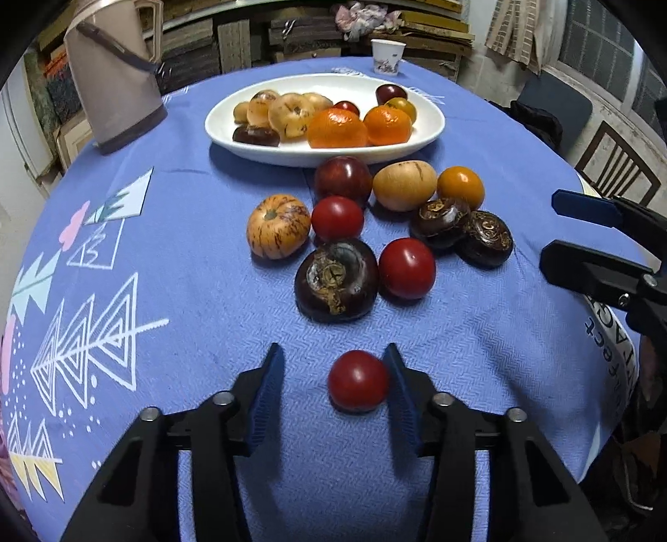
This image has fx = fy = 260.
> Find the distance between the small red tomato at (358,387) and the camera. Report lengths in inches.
3.8 in
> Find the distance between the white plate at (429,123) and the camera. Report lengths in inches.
9.3 in
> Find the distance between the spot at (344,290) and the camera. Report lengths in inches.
4.9 in
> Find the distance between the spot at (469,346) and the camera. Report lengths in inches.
4.9 in
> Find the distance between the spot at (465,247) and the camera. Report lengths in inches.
6.0 in
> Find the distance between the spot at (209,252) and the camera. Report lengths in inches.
6.4 in
